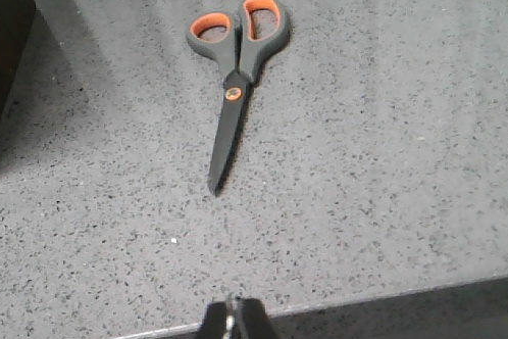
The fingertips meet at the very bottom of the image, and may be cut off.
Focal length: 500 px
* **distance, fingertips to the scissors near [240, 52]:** 28 cm.
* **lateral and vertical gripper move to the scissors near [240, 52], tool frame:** Right: 1 cm; up: 4 cm.
